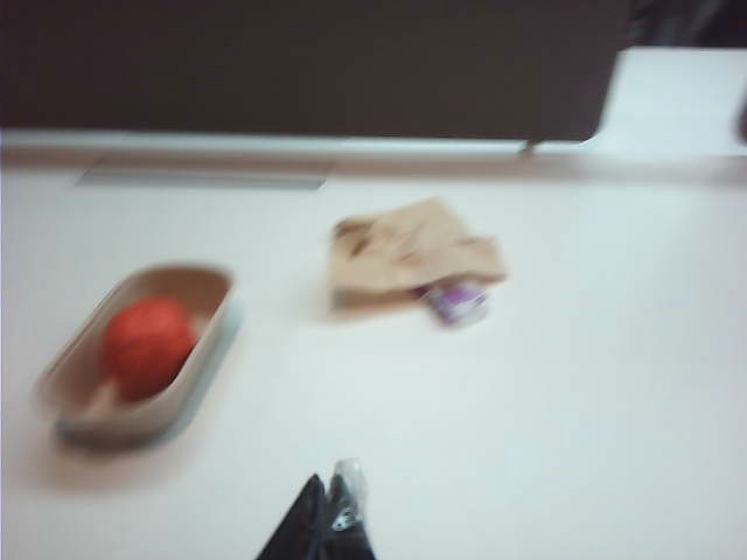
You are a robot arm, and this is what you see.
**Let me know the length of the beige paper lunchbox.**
18.5 centimeters.

